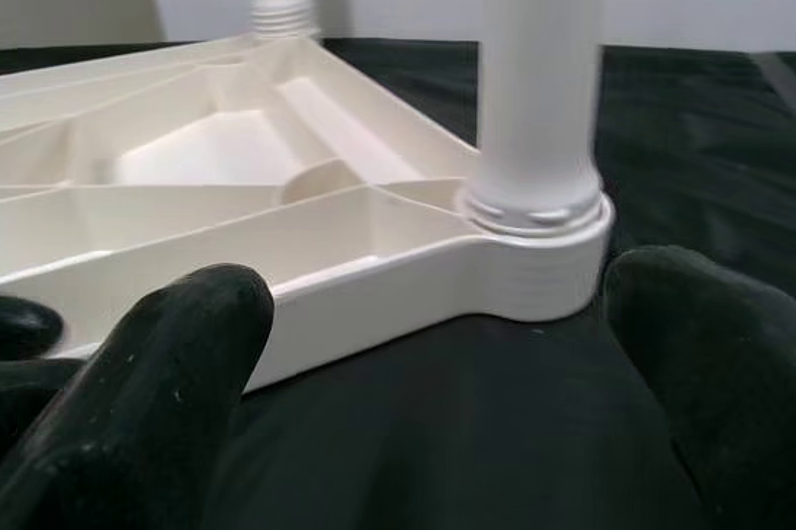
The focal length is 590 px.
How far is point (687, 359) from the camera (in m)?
0.08
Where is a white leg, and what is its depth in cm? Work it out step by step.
Position in the image: (536, 186)
Endpoints: (482, 55), (598, 57)
Size in the image = √((598 - 482)² + (57 - 55)²) = 116 px
Physical size ≈ 3.5 cm
Distance = focal length × physical size / size in the image = 590 × 3.5 / 116 = 17.8 cm
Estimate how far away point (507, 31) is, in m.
0.17
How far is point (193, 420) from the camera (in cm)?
7.0
